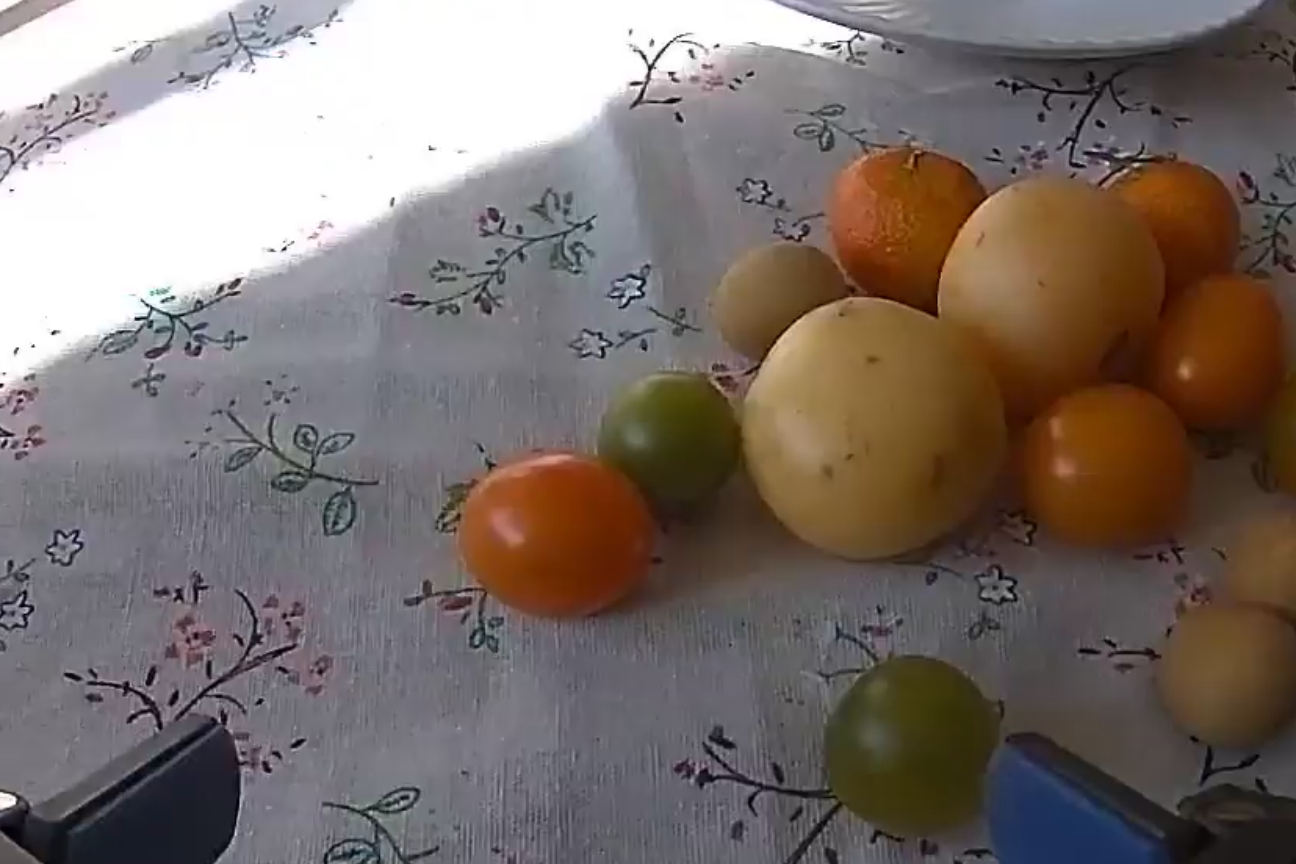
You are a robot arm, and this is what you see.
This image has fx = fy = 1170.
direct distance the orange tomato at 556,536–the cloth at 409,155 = 14.1 centimetres
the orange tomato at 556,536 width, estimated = 3.5 centimetres
